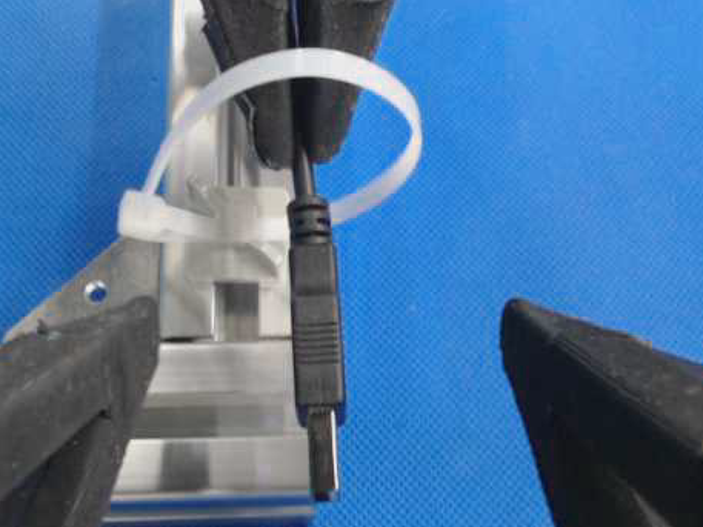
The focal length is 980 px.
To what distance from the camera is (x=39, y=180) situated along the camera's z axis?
22.3 centimetres

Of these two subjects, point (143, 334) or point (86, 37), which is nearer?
point (143, 334)

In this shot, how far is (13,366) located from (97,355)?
0.018 m

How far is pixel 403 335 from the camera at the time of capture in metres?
0.212

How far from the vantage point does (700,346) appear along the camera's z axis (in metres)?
0.216

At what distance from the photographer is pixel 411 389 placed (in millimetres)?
207

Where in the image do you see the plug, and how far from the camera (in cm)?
[319,337], 13.9 cm

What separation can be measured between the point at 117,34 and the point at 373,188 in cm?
10.2

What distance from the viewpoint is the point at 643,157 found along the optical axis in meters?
0.237

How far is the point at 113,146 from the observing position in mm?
228

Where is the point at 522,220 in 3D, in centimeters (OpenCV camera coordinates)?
(3.9, -1.0, 22.7)

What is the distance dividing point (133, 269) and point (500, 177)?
92mm

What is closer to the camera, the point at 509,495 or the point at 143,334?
the point at 143,334

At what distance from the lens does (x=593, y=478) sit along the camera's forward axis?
0.420ft

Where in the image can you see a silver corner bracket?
(73, 308)

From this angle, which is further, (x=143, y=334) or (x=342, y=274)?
(x=342, y=274)

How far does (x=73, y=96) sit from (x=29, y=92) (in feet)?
0.034

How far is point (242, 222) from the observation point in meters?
0.182

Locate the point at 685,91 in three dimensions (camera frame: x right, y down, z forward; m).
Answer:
(0.083, -0.043, 0.247)
